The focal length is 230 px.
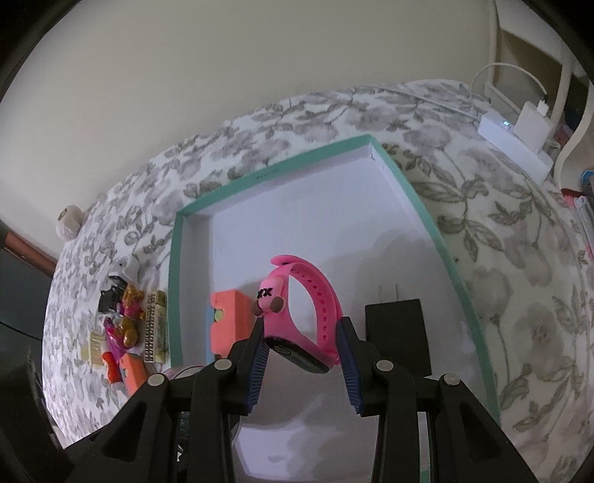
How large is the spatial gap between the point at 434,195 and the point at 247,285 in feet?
0.647

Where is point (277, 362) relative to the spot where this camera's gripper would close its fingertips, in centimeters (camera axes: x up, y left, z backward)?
(-4.2, 2.0, -3.6)

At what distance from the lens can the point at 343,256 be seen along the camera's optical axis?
187 mm

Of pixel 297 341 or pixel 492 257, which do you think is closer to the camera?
pixel 297 341

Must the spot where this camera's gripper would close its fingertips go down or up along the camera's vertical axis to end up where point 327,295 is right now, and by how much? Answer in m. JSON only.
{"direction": "up", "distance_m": 0.018}

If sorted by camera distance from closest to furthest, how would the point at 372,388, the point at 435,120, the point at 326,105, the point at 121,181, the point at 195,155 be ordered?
1. the point at 372,388
2. the point at 435,120
3. the point at 326,105
4. the point at 195,155
5. the point at 121,181

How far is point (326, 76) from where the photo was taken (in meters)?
0.309

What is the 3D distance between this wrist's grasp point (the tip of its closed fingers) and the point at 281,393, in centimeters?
7.1

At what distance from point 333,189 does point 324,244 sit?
62mm

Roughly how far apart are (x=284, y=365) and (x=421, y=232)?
6.03 inches

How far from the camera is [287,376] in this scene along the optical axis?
159mm

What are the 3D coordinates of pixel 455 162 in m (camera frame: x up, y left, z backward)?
(0.111, -0.173, -0.196)

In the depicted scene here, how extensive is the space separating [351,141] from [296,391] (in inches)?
9.18

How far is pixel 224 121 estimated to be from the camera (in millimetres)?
363

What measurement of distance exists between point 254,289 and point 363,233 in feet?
0.349

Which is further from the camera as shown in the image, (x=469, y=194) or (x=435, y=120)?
(x=435, y=120)

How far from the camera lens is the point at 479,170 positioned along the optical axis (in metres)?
0.184

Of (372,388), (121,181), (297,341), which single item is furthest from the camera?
(121,181)

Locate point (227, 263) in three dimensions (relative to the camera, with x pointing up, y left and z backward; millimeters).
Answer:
(-1, 72, -217)

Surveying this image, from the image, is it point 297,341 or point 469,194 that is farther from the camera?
point 469,194

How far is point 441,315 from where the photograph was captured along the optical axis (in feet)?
0.476

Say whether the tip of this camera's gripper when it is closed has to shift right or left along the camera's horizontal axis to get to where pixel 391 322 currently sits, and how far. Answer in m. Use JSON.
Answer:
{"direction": "right", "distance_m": 0.055}

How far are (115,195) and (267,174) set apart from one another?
475 mm

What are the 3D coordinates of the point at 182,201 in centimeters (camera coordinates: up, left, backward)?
(8.7, 17.0, -28.7)

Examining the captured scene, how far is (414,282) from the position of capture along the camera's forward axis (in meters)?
0.161

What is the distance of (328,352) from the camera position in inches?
4.64

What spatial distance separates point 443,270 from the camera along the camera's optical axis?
157 mm
